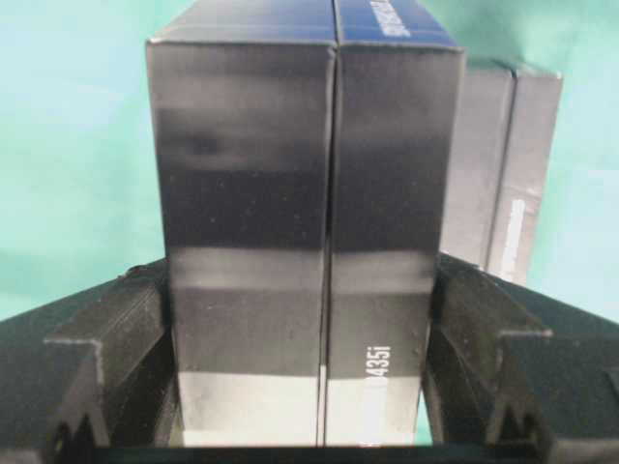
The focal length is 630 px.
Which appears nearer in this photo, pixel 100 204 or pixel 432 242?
pixel 432 242

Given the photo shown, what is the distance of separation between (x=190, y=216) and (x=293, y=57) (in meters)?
0.034

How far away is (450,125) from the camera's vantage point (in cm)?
10.5

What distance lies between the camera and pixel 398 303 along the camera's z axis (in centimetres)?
12.3

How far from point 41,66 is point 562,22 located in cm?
31.0

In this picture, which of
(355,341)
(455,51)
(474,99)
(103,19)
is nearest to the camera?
(455,51)

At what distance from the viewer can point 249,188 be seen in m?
0.110

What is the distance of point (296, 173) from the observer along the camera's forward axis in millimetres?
108

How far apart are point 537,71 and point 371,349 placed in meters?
0.213

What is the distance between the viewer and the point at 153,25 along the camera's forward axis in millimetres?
379

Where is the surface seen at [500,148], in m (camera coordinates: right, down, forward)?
(0.090, -0.042, 0.290)

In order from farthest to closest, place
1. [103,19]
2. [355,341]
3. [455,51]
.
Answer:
1. [103,19]
2. [355,341]
3. [455,51]

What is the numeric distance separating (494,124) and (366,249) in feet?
0.634

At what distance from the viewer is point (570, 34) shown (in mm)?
352

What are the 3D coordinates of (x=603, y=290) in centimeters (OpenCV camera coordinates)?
(19.0, 3.2, 40.1)

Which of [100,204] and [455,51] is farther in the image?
[100,204]

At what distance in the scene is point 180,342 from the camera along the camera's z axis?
0.127 metres

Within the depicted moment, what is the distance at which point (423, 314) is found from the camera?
0.125 meters

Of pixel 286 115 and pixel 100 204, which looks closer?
pixel 286 115

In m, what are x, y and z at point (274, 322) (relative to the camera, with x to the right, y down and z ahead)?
(-0.006, 0.016, 0.124)

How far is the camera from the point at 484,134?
0.289m

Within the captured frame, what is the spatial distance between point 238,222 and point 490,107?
20.4 centimetres
